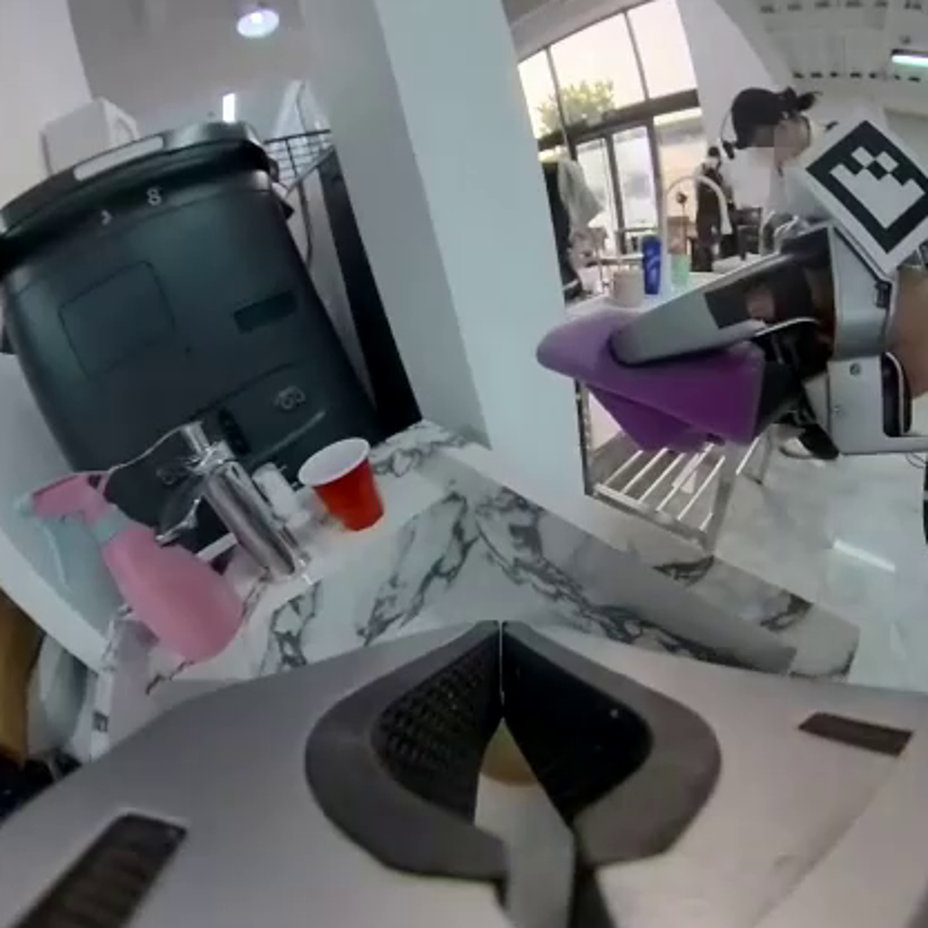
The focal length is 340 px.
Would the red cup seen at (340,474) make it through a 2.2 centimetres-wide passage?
no
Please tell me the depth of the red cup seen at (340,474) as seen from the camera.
291 millimetres
